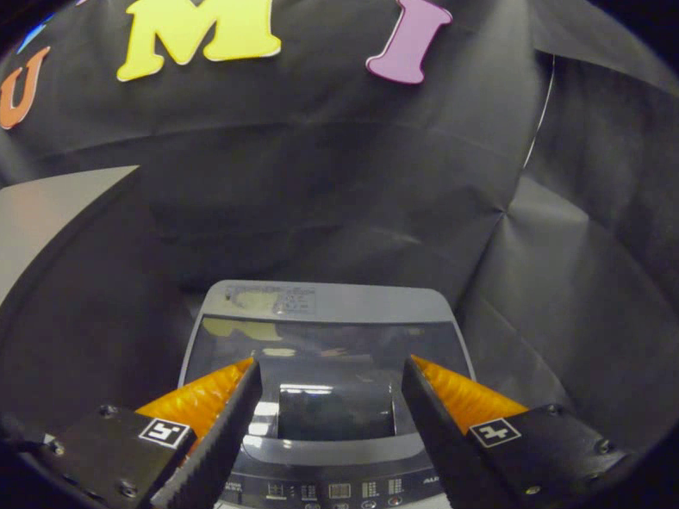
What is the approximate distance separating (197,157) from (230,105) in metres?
0.159

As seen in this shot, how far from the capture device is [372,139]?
589mm

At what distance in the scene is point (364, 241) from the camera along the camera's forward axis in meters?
0.828

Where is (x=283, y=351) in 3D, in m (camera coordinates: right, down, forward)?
(-0.066, 0.131, 0.303)

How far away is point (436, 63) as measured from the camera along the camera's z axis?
43.3 centimetres

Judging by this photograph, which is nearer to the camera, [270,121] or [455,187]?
[270,121]

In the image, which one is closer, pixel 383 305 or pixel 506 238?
pixel 383 305

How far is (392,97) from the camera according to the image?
0.506 m

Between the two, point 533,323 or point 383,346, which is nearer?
point 383,346

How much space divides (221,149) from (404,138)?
420 millimetres

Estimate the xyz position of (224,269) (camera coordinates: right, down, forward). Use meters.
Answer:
(-0.377, 0.055, 0.858)

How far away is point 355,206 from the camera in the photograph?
0.735 m

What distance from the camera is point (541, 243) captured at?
0.508 meters

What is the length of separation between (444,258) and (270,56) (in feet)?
2.349

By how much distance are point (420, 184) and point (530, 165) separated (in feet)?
0.970

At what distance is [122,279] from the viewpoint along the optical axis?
23.4cm

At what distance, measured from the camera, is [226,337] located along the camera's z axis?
1.008 feet

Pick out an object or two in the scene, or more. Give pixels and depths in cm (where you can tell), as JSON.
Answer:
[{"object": "pale grey panel", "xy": [10, 253]}, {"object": "control panel", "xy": [328, 487]}, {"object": "grey top-loading washing machine", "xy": [319, 301], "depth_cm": 32.9}]
